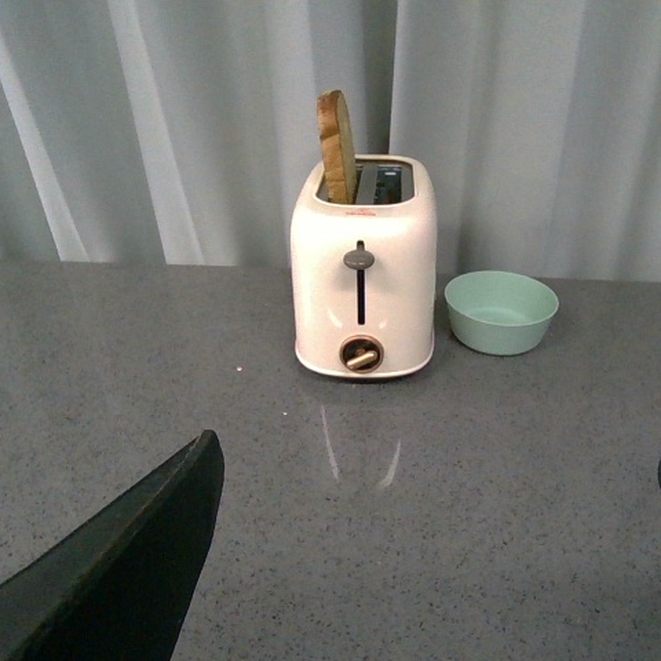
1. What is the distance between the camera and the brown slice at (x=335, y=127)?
Roughly 18.7 inches from the viewpoint.
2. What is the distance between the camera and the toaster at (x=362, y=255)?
Roughly 17.0 inches from the viewpoint.
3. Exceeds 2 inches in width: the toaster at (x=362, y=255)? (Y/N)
Y
